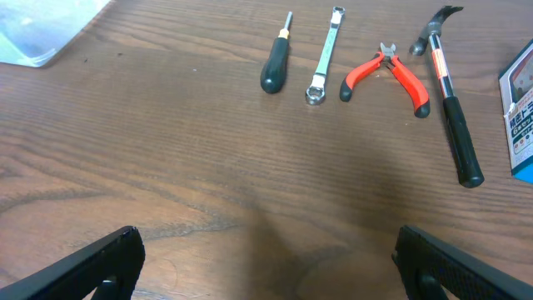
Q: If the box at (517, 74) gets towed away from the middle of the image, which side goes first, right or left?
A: Right
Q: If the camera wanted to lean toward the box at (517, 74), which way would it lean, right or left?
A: Right
